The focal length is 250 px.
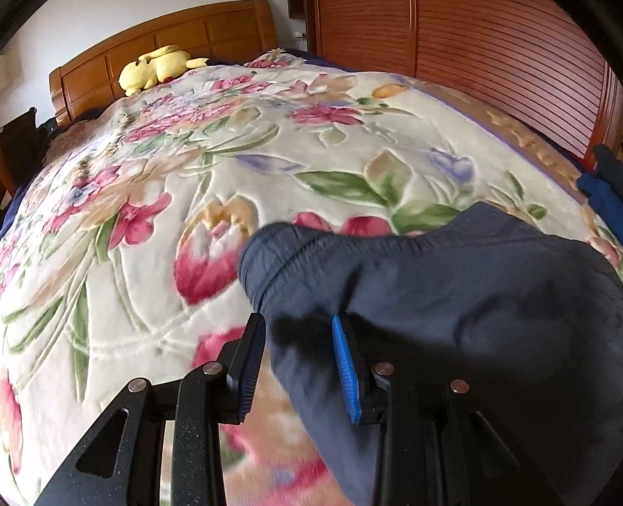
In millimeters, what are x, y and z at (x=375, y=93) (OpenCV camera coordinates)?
(143, -344, 458)

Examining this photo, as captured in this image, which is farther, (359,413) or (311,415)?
(311,415)

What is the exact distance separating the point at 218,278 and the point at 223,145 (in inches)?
9.78

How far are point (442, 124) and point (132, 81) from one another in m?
1.275

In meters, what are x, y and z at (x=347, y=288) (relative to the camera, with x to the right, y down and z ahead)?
(0.018, 0.018, 0.126)

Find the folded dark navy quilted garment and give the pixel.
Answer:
(450, 304)

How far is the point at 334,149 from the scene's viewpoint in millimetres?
329

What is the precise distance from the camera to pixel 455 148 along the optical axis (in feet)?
1.128

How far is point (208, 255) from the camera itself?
21.0 centimetres

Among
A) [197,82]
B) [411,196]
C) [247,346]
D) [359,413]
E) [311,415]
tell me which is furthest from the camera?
[197,82]

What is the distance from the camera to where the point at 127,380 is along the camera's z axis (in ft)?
0.437

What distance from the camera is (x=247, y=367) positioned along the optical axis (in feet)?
0.256

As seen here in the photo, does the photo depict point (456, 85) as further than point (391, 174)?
Yes

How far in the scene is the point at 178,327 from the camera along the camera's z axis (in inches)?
6.55

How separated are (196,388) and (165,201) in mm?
273

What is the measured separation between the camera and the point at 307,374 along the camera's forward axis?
114 millimetres

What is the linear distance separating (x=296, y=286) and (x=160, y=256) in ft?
0.522

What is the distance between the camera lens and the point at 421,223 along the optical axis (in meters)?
0.233
